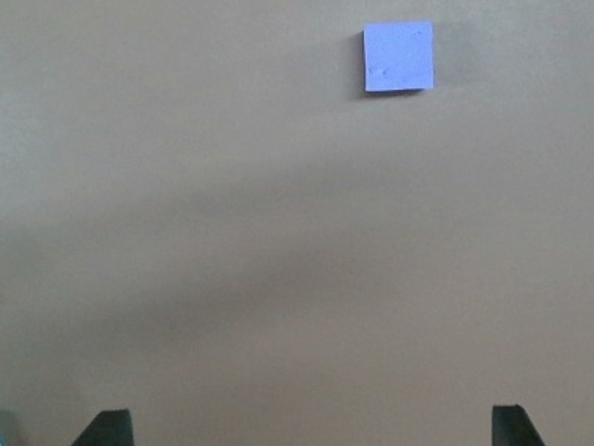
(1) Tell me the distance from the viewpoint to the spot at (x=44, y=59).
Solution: Approx. 623 millimetres
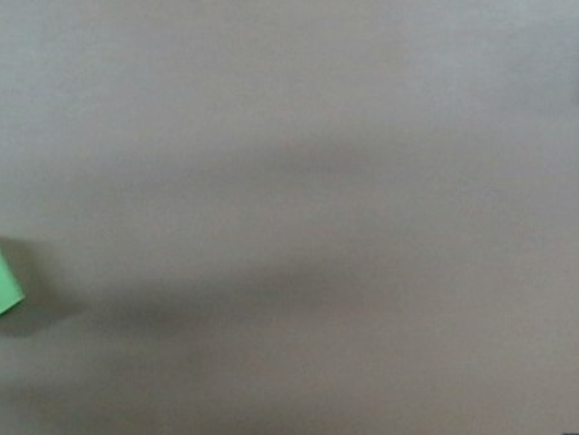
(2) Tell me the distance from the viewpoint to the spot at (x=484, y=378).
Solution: Approx. 547 millimetres
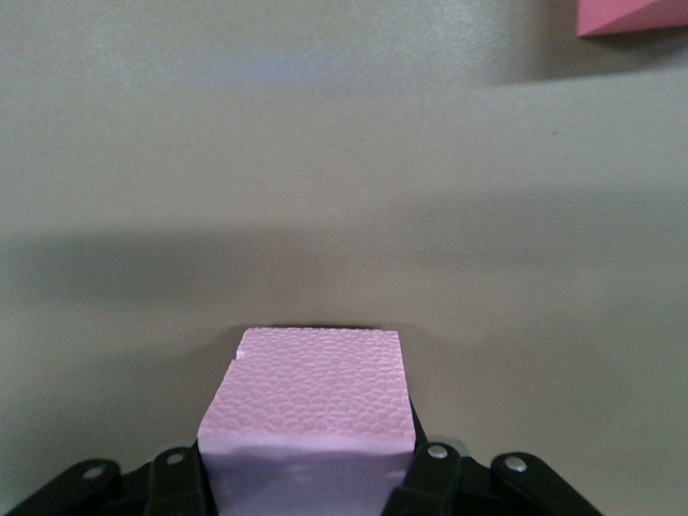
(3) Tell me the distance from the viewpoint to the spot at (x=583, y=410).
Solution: Approx. 194 millimetres
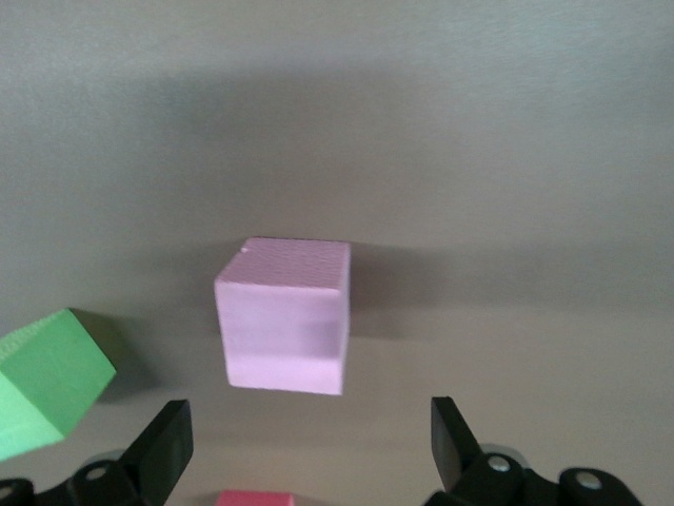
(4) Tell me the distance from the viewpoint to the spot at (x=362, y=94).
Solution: Approx. 207 millimetres
